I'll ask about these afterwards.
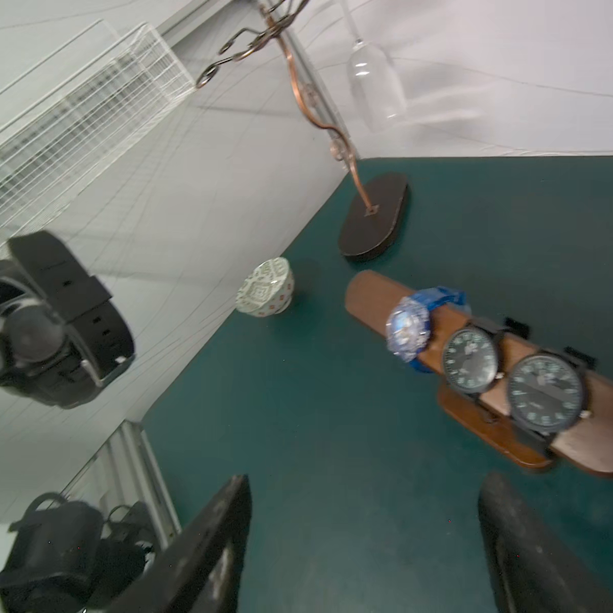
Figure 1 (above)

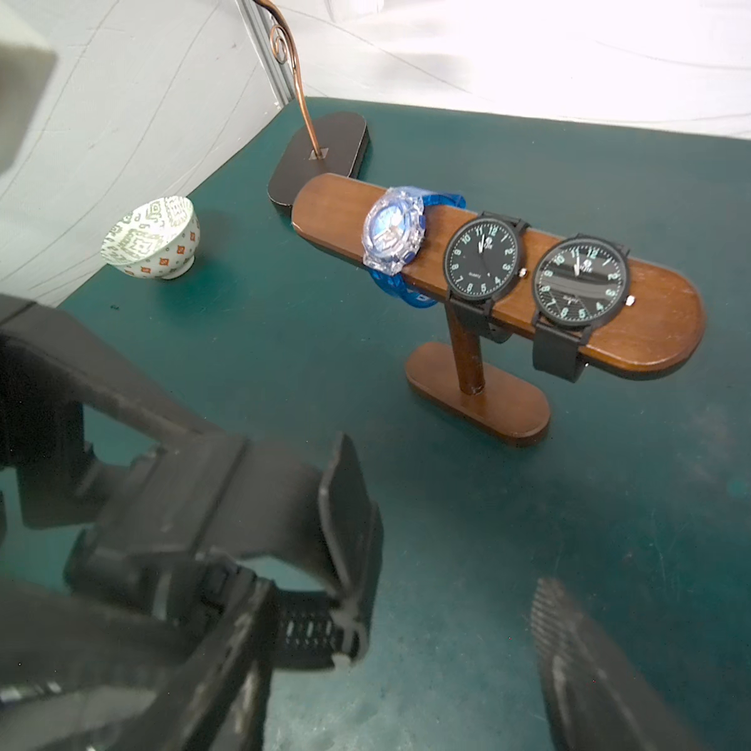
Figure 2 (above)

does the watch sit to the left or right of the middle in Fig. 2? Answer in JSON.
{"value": "right"}
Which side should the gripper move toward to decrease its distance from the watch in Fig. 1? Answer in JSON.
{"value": "right"}
